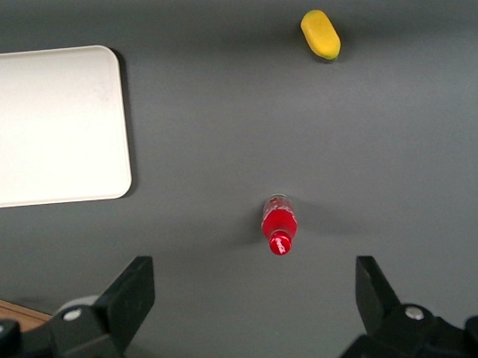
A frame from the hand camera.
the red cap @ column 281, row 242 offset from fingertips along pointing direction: 261 mm
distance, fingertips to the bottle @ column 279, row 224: 312 mm
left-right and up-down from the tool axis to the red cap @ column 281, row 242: right: 19 mm / down: 103 mm
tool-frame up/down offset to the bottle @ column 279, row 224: down: 93 mm
